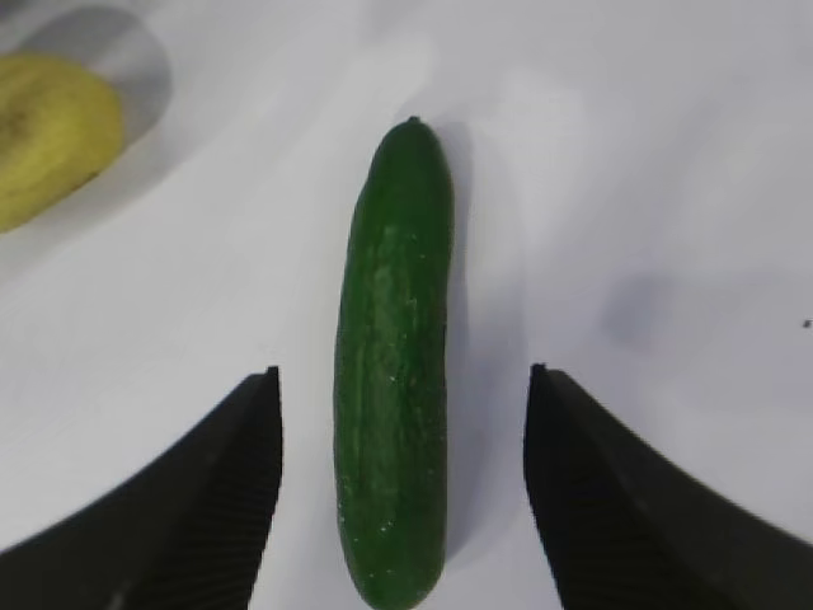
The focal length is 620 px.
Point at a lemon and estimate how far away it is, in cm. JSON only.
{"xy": [60, 113], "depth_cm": 20.3}
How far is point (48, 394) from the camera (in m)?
0.250
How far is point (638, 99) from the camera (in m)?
0.301
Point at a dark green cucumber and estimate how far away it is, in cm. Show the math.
Pixel: (390, 337)
Endpoints: (336, 362), (444, 364)
Size in the image = sqrt((444 - 336)**2 + (364 - 362)**2) = 108 px
Physical size ~ 4.1 cm
Distance from the camera = focal length * physical size / size in the image = 620 * 4.1 / 108 = 23.5 cm
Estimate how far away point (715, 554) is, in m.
0.064
